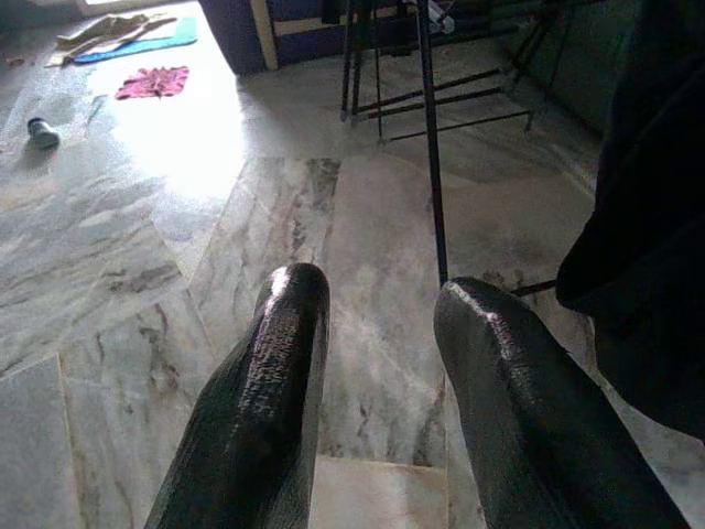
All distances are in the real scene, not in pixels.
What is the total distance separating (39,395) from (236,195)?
63.5cm

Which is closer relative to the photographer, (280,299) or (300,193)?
(280,299)

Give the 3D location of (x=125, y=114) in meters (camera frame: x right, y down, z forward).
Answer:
(-0.793, -0.507, 1.542)

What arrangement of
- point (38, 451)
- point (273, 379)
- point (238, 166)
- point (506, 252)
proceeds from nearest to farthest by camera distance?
1. point (273, 379)
2. point (38, 451)
3. point (506, 252)
4. point (238, 166)

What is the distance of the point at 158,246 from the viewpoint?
112.3 centimetres

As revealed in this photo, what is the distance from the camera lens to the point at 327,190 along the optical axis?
1216 mm

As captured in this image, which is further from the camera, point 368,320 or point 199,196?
point 199,196

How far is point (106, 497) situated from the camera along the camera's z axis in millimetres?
753

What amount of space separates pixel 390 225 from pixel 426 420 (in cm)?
49.0

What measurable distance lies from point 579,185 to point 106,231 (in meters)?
1.234

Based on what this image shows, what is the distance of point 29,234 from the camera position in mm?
1183

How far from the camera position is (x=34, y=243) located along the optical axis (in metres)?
1.160

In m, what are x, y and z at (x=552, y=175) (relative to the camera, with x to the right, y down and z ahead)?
(0.521, -0.229, 1.194)

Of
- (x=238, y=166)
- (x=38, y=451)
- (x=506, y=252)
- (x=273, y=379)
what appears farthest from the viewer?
(x=238, y=166)

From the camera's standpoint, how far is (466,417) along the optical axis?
8.4cm

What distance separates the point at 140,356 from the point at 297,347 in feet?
3.194

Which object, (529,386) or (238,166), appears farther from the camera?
(238,166)

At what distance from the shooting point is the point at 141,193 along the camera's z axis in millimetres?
1262

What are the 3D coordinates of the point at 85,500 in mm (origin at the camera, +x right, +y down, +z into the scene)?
(-453, 400, 751)

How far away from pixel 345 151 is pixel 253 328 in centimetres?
128.9

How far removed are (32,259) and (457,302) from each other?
132.3cm

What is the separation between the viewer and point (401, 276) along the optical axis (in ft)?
3.328

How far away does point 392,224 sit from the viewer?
1119mm
